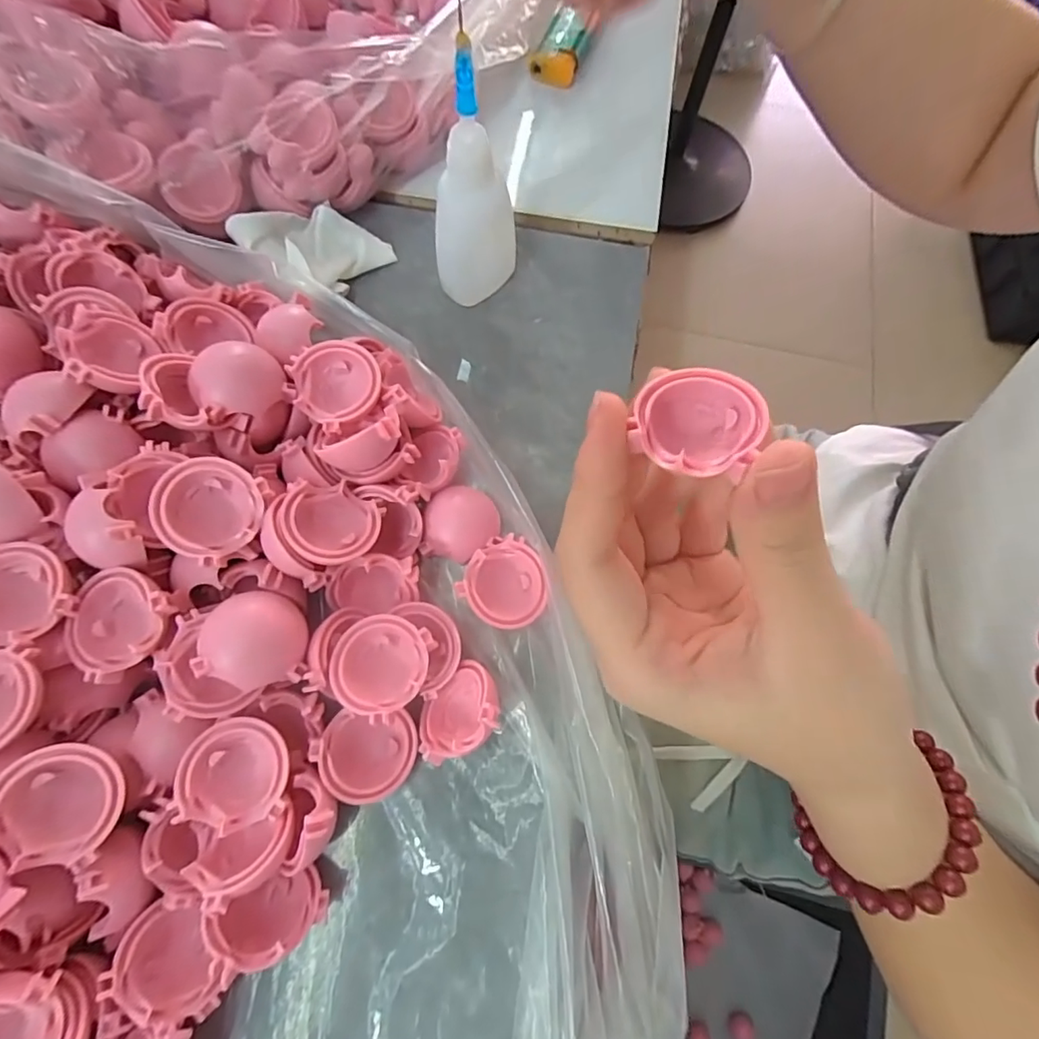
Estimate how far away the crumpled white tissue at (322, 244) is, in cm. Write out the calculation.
Endpoints: (225, 226), (396, 261)
Physical span ≈ 7.4 cm
Span in the image = √((396 − 225)² + (261 − 226)²) = 175 px
Focal length ≈ 520 px
Distance = focal length × physical span ÷ span in the image = 520 × 7.4 ÷ 175 = 22.0 cm
